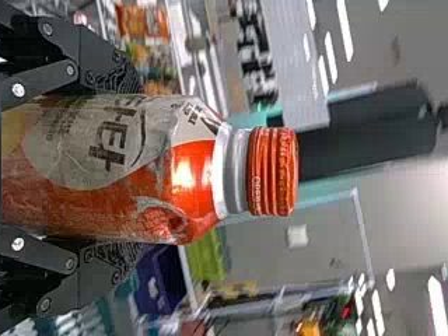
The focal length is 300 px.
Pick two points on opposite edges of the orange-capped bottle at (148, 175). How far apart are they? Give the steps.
Physical size ≈ 6.2 cm
Edge pixels: (147, 240), (151, 96)
Size in the image = √((151 - 147)² + (240 - 96)²) = 144 px
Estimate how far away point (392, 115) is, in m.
1.268
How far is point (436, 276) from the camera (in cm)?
288.2
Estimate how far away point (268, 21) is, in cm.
133.0
